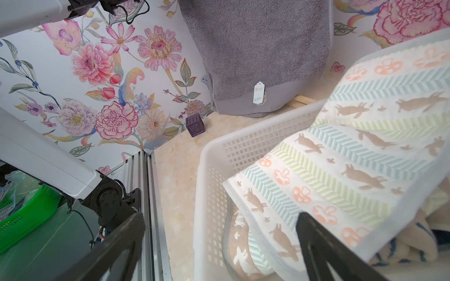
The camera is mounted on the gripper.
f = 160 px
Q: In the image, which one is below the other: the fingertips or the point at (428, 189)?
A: The fingertips
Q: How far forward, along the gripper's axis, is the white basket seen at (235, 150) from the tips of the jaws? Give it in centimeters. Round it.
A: About 25 centimetres
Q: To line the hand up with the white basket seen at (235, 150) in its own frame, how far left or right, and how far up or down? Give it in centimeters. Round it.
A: Right by 3 centimetres / down by 10 centimetres
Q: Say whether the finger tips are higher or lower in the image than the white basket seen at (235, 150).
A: Lower
